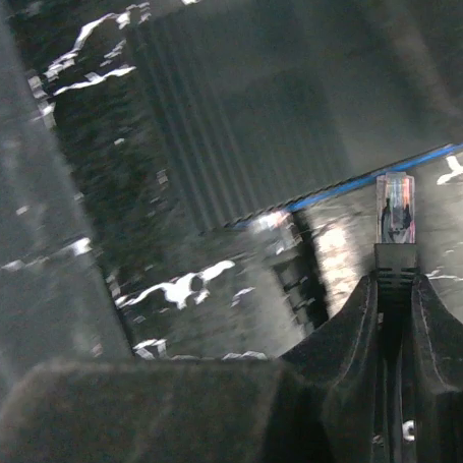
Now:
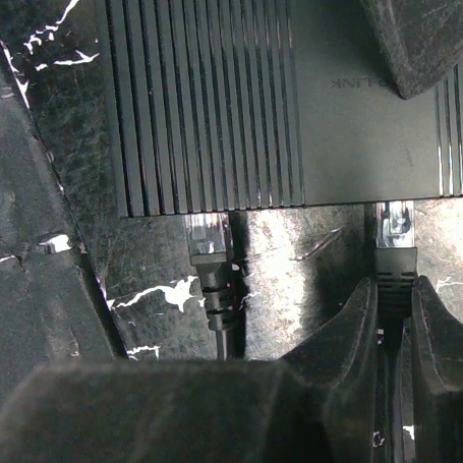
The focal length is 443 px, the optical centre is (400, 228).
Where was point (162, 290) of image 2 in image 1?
[164, 288]
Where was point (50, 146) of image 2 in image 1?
[70, 159]
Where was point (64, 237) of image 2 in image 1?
[84, 241]
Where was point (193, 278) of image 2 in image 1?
[193, 275]
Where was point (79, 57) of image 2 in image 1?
[95, 78]
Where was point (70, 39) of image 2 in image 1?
[87, 63]
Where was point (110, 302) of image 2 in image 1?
[119, 300]
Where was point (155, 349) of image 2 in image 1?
[159, 343]
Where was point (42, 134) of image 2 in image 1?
[64, 150]
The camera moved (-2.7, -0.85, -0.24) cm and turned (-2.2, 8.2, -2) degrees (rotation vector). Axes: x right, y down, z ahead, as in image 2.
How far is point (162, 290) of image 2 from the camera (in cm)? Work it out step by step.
Match in image 1: (164, 288)
Lens distortion: small
Corrected for the turn = (164, 288) rotated by (2.2, -8.2, 2) degrees = (75, 265)
Disparity in x = 75 − 162 = -87 px
Pixels from centre = 75 − 400 = -325 px
Depth = (focal length × move right − pixels from centre × move ahead) / disparity = (443 × (-2.7) − (-325) × (-0.24)) / (-87) = (-1196.1 − 78) / (-87) = -1274.1 / (-87) = 14.6 cm
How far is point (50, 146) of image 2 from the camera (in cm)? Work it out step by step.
Match in image 1: (70, 159)
Lens distortion: too large to triangulate
Depth by eye ≈ 14.1 cm
